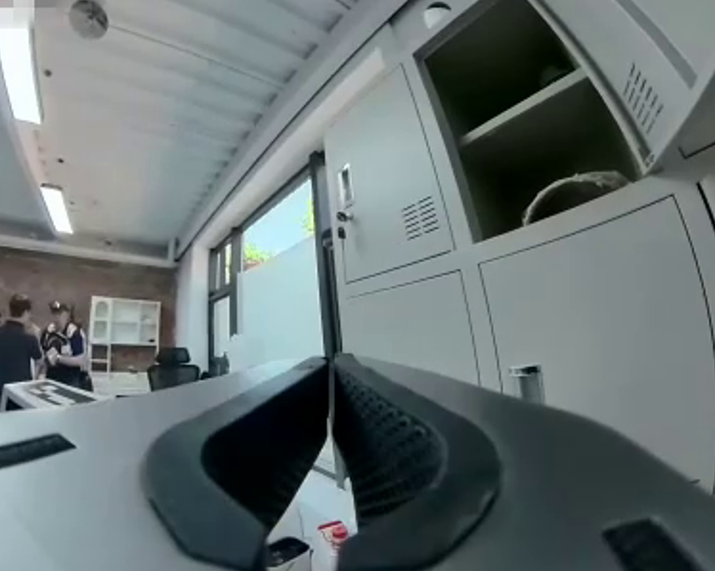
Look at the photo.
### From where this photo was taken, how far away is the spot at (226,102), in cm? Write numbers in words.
One hundred sixty-three centimetres.

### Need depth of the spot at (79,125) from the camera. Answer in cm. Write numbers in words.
One hundred forty-one centimetres.

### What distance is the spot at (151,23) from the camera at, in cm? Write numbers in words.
Ninety-one centimetres.

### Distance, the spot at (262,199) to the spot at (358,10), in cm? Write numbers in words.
One hundred ninety centimetres.

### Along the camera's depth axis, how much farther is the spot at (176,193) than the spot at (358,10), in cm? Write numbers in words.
One hundred sixty-one centimetres.

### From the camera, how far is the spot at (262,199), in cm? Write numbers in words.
Two hundred sixty centimetres.

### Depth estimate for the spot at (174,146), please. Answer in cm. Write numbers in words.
One hundred ninety-five centimetres.

